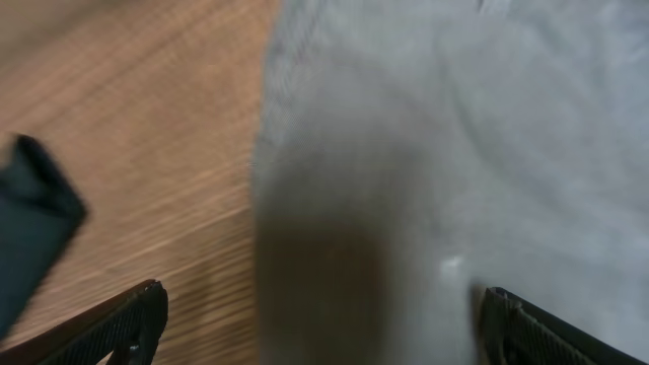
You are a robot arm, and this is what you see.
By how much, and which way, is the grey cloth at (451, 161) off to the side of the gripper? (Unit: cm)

That's 5.2 cm to the right.

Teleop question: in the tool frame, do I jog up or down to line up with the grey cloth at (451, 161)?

Move the gripper up.

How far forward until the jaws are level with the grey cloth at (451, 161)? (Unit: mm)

About 54 mm.

